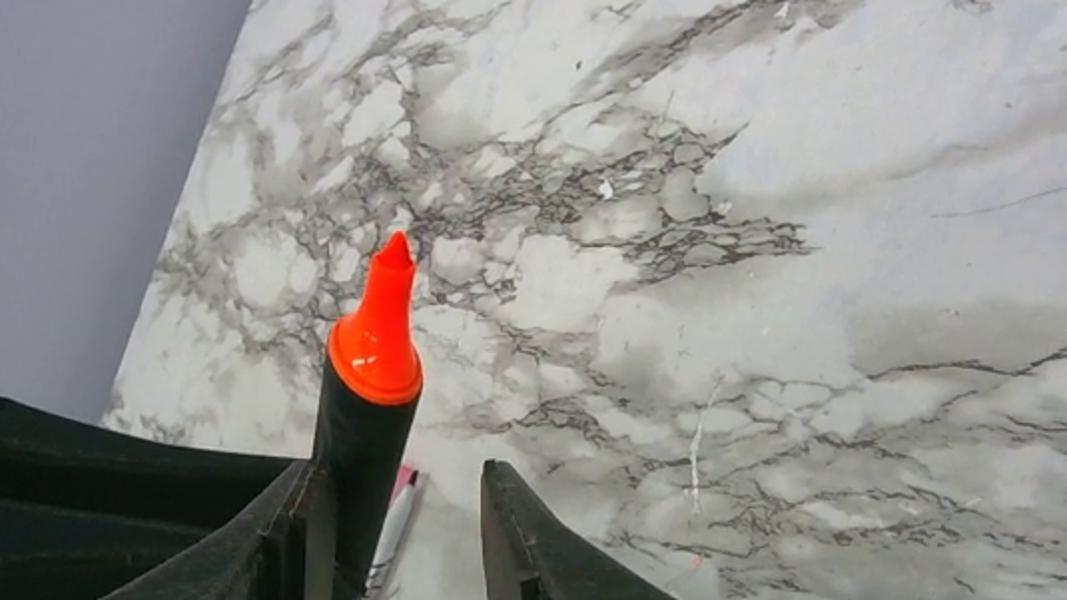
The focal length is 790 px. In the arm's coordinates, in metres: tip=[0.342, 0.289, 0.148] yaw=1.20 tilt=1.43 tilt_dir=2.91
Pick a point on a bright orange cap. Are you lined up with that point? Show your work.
Bright orange cap: at (369, 345)
Going straight down, the gripper lands at: (404, 482)
Offset right in the image ≈ 0.011 m (as if seen from straight overhead; perspective puts the point's pixel left of the landing spot)
Offset up in the image ≈ 0.017 m
Image right, in the arm's axes = (cos(yaw), sin(yaw)) = (cos(1.20), sin(1.20)) = (0.362, 0.932)
Image up, in the arm's axes = (-sin(yaw), cos(yaw)) = (-0.932, 0.362)
Move = offset right × image right + offset up × image up = 0.011 × (0.362, 0.932) + 0.017 × (-0.932, 0.362) = (-0.012, 0.016) m
Target = tip + move = (0.342, 0.289) + (-0.012, 0.016) = (0.330, 0.305) m
Length of the move = √((-0.012)² + 0.016²) = 0.02000 m
Lined up (within 0.02 m)? 0.02000 ≥ 0.02, so no
